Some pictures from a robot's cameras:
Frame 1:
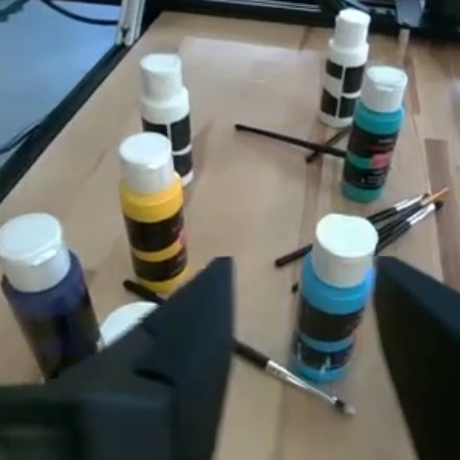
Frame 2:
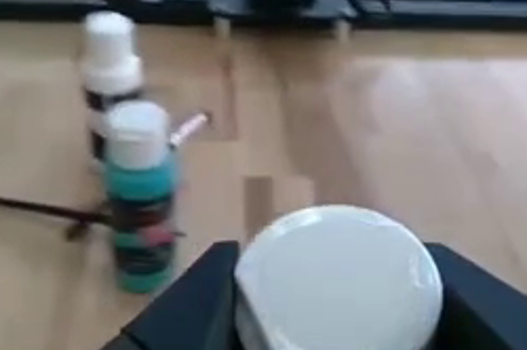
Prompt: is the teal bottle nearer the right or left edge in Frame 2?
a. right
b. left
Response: b. left

